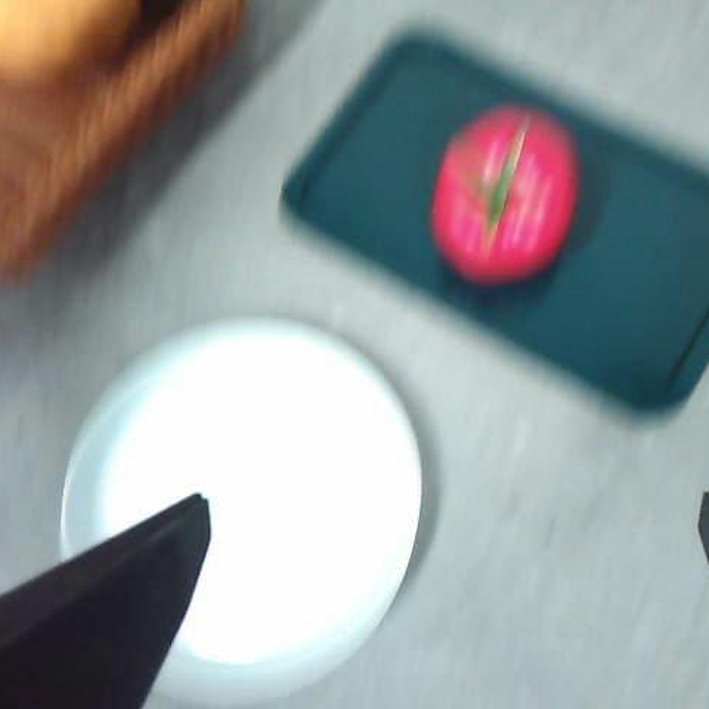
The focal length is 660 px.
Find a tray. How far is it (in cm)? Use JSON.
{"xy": [631, 310], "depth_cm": 38.2}
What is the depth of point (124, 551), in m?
0.098
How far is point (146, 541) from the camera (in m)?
0.102
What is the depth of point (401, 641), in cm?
34.4
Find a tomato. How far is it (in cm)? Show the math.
Position in the image: (507, 183)
Opposite edges: (438, 182), (573, 209)
Size in pixels = sqrt((573 - 438)**2 + (209 - 182)**2) = 138 px
Physical size ~ 7.0 cm
Distance from the camera = focal length * physical size / size in pixels = 660 * 7.0 / 138 = 33.5 cm
